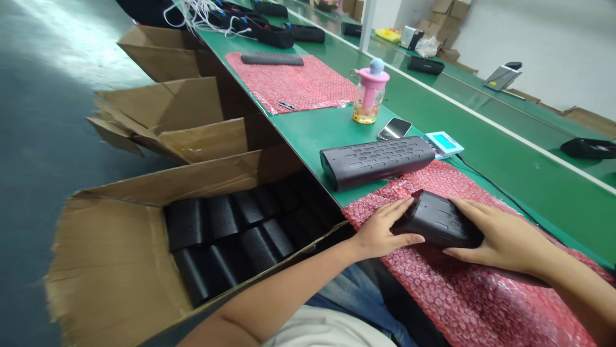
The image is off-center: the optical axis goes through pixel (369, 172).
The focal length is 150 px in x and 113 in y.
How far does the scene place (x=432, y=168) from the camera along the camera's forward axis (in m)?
0.406

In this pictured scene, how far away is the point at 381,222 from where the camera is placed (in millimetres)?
230

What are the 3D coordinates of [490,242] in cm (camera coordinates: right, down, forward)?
(14.7, 11.3, 18.6)

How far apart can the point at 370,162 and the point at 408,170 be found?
0.308 ft

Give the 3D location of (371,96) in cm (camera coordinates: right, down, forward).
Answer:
(0.2, -26.7, 40.0)

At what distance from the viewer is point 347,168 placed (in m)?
0.248

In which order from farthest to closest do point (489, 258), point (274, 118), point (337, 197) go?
point (274, 118), point (337, 197), point (489, 258)

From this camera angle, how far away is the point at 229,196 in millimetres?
698

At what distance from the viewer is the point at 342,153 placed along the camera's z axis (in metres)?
0.263

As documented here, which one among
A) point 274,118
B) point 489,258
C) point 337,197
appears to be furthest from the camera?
point 274,118

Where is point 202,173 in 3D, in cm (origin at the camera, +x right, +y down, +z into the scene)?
(-56.9, 0.1, 51.7)

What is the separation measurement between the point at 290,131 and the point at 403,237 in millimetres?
420

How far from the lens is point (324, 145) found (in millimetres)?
395

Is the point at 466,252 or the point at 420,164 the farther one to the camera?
the point at 420,164

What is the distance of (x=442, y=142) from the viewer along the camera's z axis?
42.9 cm

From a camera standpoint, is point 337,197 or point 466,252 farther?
point 337,197

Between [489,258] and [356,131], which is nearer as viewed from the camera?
[489,258]

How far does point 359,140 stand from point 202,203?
2.469 feet

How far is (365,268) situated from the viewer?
1.045ft

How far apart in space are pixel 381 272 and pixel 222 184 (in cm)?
77.7

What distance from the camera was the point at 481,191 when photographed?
39.3 cm

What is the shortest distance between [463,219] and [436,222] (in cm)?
4.6

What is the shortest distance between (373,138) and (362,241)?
1.134 feet
